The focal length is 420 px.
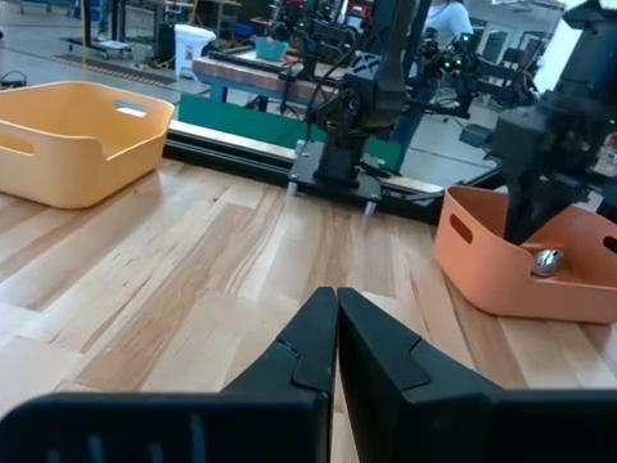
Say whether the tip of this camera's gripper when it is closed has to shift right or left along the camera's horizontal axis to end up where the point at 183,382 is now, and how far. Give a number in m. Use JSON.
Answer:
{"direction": "left", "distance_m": 0.085}

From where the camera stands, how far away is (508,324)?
0.388 meters

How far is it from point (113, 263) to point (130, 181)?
0.159 meters

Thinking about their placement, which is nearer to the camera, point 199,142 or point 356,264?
point 356,264

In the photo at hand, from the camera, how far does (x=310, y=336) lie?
0.248 feet

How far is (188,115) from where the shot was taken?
4.957 ft

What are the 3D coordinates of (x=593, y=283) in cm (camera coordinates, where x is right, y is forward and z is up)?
(31.9, 46.8, -5.8)

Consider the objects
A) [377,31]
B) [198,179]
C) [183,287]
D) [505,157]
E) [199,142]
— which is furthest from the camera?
[199,142]

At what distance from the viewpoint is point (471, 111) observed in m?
1.580

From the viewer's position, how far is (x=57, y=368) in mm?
241

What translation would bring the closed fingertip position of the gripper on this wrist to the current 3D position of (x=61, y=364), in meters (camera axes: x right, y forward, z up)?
(-0.157, 0.135, -0.060)

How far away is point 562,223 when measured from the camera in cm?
49.9

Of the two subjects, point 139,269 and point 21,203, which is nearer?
point 139,269

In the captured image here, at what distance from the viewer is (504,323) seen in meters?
0.389

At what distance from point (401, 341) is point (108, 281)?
30.3 centimetres

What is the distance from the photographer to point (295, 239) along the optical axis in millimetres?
445

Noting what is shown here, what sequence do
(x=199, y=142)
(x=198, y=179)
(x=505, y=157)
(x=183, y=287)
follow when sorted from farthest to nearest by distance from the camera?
1. (x=199, y=142)
2. (x=198, y=179)
3. (x=505, y=157)
4. (x=183, y=287)

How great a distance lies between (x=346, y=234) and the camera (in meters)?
0.485

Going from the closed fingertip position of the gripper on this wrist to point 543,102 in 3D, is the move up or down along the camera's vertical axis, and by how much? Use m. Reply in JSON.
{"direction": "up", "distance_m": 0.134}

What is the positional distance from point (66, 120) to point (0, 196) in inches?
6.01

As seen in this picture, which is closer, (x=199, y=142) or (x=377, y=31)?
(x=377, y=31)

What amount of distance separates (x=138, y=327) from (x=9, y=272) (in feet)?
0.371

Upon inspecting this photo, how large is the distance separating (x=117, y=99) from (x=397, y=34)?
0.352m

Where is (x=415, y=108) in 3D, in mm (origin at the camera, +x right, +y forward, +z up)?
(416, 1628, 477)

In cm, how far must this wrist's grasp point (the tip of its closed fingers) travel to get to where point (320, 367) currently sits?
4.6

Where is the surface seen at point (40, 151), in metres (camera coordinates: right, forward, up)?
(-0.236, 0.359, 0.071)

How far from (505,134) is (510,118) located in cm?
1.3
